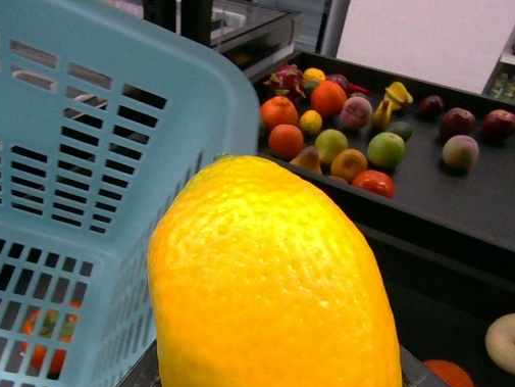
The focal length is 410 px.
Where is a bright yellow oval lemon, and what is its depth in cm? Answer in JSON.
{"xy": [275, 328], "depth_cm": 6.6}
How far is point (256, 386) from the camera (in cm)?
6.4
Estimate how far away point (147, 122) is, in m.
0.259
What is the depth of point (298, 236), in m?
0.072
